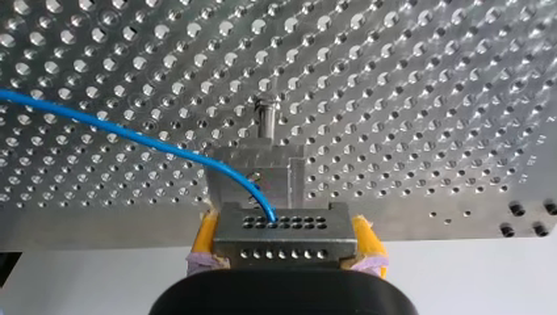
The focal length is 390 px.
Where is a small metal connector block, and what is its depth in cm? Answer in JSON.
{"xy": [310, 239], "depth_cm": 12.3}
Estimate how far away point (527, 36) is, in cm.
24.3
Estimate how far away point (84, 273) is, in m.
0.781
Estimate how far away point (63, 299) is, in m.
0.742
